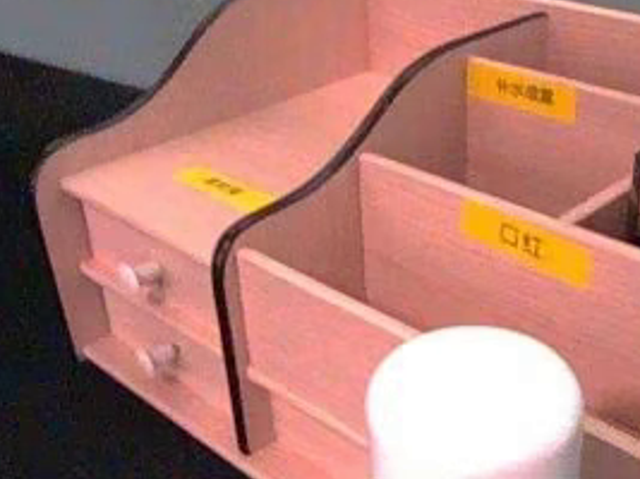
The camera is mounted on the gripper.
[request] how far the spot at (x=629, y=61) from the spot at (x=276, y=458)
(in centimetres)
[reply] That's roughly 20.4 cm.
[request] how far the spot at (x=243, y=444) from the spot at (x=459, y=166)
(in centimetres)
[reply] That's roughly 13.6 cm.
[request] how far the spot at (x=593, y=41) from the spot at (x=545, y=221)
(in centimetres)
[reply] That's roughly 12.7 cm.
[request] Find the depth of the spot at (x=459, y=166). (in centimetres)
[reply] I'd say 37.5 cm.
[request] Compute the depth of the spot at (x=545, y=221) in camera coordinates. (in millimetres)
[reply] Looks like 280 mm.
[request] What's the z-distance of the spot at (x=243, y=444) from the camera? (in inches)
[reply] 13.5 in, roughly.
